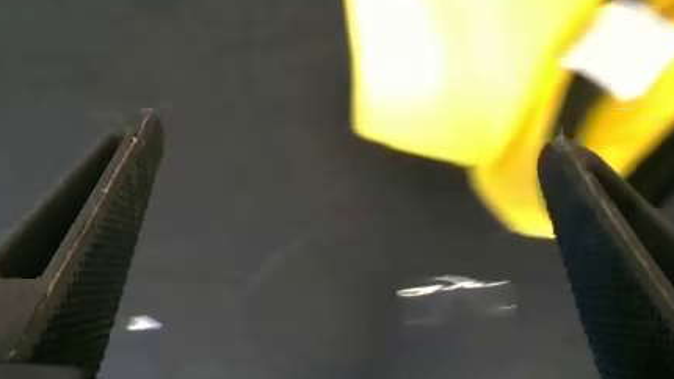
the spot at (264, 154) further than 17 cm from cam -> Yes.
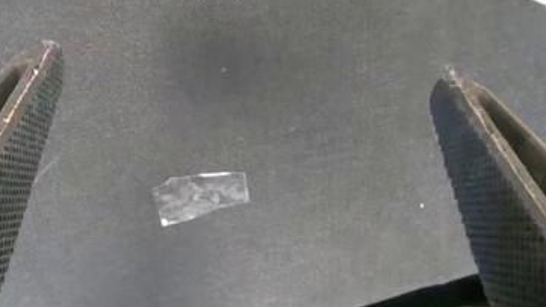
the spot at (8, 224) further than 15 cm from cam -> No.
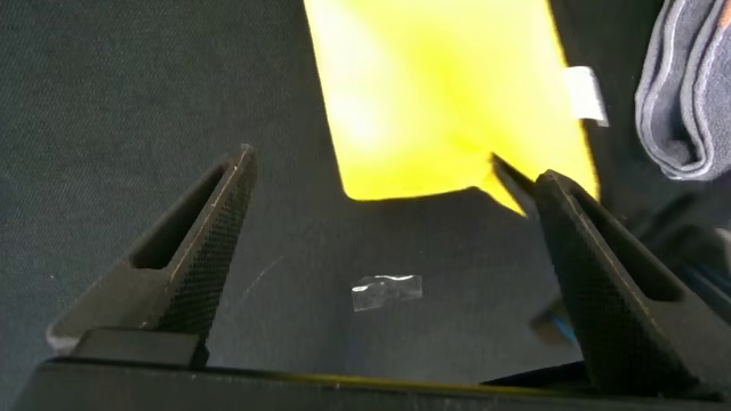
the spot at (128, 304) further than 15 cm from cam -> No.
